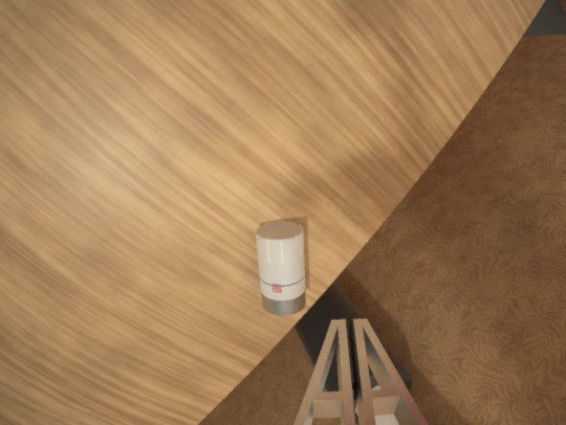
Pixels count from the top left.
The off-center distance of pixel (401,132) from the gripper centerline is 2.3 inches right.
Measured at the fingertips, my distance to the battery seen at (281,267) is 5.2 inches.
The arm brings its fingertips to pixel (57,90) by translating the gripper 6.9 inches left, 2.4 inches up and 4.7 inches forward.
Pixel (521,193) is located 16.0 inches from the end effector's fingertips.
